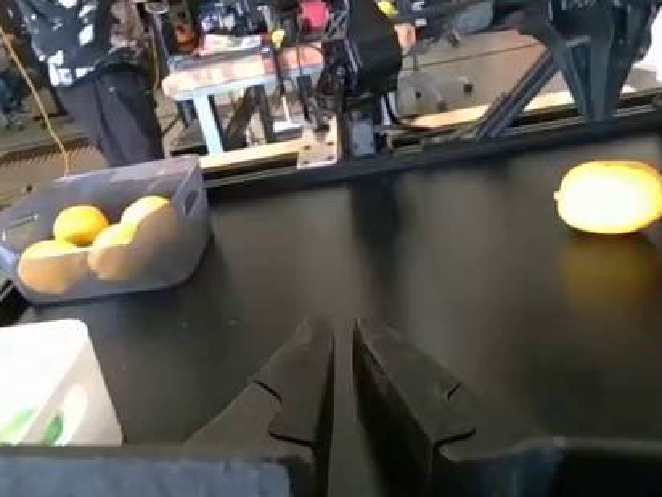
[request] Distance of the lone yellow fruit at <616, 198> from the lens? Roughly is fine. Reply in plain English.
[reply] The z-distance from the camera to the lone yellow fruit at <616, 198> is 407 mm.
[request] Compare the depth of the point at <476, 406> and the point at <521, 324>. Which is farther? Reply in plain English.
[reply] Between the point at <521, 324> and the point at <476, 406>, the one that lies farther from the camera is the point at <521, 324>.
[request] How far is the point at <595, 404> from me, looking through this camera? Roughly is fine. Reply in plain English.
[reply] The distance between the camera and the point at <595, 404> comes out to 292 mm.
